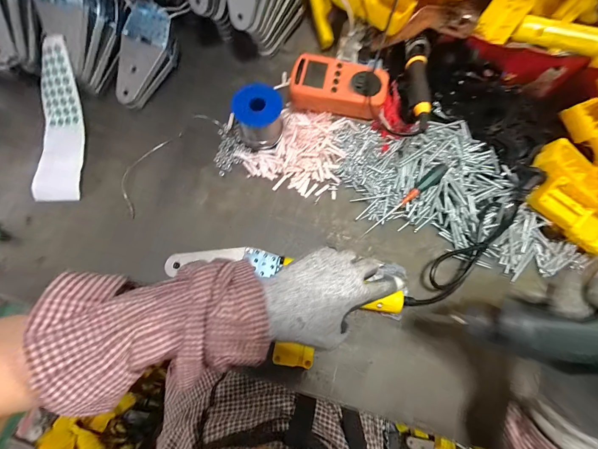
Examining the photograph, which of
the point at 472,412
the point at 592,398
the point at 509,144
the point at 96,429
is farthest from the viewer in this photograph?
the point at 96,429

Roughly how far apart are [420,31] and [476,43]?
78 millimetres

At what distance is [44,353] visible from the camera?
0.167 m

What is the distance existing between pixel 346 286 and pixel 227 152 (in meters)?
0.262

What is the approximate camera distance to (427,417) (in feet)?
1.017

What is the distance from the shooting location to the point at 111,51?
395mm

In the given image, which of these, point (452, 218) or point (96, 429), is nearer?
point (452, 218)

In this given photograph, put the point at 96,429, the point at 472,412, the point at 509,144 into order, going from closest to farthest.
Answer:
1. the point at 472,412
2. the point at 509,144
3. the point at 96,429

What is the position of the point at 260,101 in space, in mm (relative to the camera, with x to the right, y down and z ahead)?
(-50, -161, 345)

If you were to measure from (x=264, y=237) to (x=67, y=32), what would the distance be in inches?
14.98

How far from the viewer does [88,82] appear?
384 millimetres

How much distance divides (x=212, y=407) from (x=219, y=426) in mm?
43

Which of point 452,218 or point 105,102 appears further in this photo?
point 105,102

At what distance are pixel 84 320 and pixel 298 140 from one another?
312mm

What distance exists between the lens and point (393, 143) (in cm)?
37.8

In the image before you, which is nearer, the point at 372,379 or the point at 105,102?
the point at 372,379

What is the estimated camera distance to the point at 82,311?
0.187 metres

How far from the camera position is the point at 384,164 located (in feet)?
1.249

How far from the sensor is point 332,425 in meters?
0.416

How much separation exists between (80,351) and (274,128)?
12.86 inches

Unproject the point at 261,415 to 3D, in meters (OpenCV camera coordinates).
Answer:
(-0.055, 0.284, 0.393)

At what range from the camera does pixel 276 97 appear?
0.351m

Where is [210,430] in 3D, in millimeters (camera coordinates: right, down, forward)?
(-128, 298, 382)
